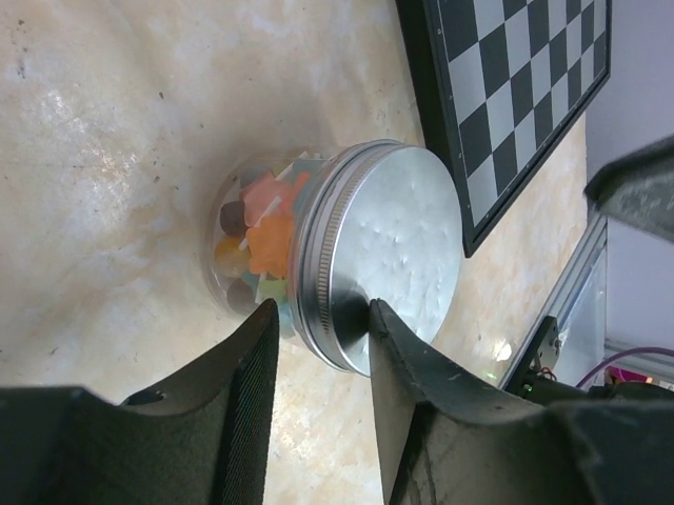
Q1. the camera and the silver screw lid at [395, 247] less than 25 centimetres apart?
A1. yes

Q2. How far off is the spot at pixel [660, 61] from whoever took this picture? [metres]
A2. Depth: 0.470 metres.

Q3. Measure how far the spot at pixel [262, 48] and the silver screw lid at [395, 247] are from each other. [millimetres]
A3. Roughly 99 millimetres.

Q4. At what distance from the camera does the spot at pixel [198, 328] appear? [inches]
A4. Close to 7.2 inches.

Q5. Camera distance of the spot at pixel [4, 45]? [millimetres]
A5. Around 120 millimetres.

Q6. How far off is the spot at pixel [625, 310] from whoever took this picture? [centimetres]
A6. The spot at pixel [625, 310] sits about 72.7 centimetres away.

